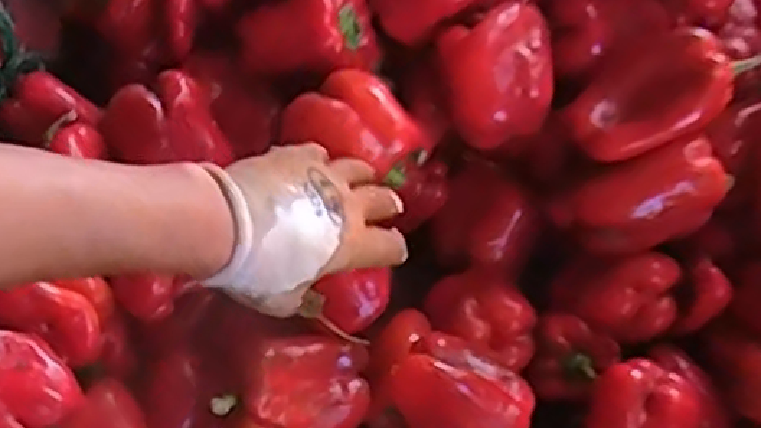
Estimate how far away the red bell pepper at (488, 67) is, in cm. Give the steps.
Edges: (495, 7), (494, 151)
Real size ≈ 10.8 cm
Apparent size = √((495 − 494)² + (151 − 7)²) = 144 px
Focal length ≈ 870 px
Distance from the camera = focal length × real size ÷ apparent size = 870 × 10.8 ÷ 144 = 65.2 cm
